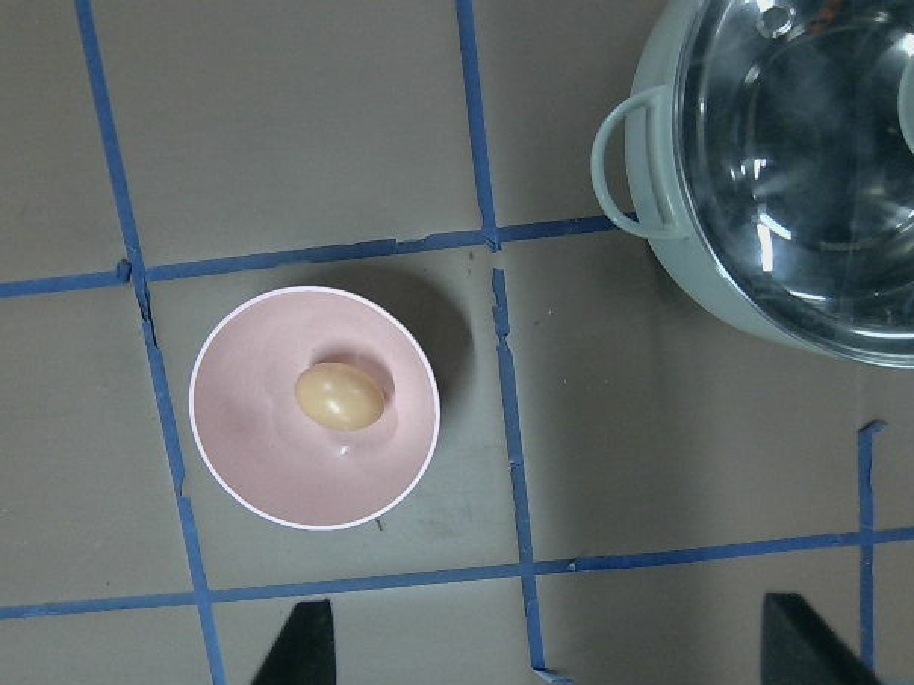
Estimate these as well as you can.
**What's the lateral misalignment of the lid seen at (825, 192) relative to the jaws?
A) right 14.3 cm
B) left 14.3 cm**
A

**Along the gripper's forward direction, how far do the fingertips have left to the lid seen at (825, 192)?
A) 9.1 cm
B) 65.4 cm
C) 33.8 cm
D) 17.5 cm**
D

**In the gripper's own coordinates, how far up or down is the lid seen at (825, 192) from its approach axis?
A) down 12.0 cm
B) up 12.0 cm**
B

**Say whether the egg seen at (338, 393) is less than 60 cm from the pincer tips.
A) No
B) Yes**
B

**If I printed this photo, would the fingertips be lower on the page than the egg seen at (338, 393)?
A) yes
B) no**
A

